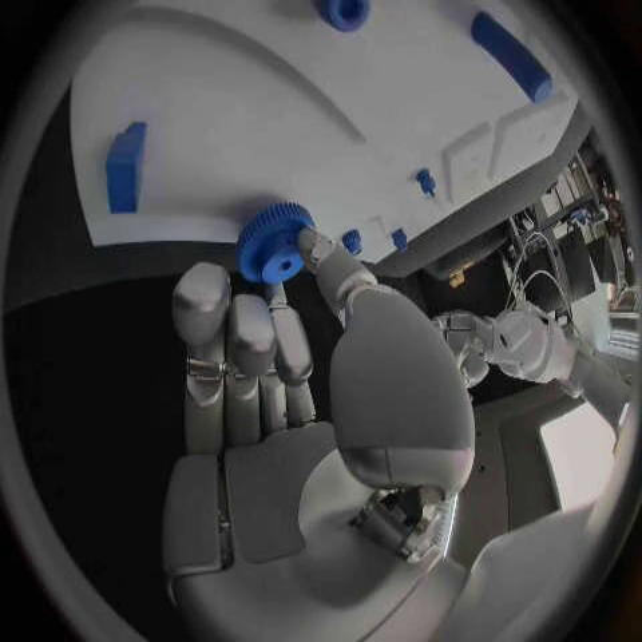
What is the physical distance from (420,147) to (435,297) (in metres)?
2.83

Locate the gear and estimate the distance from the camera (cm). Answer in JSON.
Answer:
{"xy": [274, 241], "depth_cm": 11.8}

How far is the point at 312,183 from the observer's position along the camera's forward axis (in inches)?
4.54

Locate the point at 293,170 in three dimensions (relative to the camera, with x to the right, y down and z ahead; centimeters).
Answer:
(-1.4, -7.7, 9.9)

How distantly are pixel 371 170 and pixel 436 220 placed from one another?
0.20 metres

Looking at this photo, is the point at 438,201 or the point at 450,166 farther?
the point at 438,201

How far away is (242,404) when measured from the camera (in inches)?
3.18

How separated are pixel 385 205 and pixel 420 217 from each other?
0.09 meters

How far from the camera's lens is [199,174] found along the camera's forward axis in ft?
0.24

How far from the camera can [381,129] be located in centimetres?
8.3

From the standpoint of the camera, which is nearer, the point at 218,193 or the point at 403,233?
the point at 218,193

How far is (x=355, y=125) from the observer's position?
0.251 ft

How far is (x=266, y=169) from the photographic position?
0.09m

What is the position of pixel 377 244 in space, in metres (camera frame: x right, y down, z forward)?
(0.096, -0.095, 0.258)

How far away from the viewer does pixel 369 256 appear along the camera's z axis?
295mm

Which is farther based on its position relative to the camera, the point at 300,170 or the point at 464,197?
the point at 464,197

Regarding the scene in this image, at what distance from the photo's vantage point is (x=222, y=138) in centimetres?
6.3

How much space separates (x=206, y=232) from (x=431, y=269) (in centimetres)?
139.7
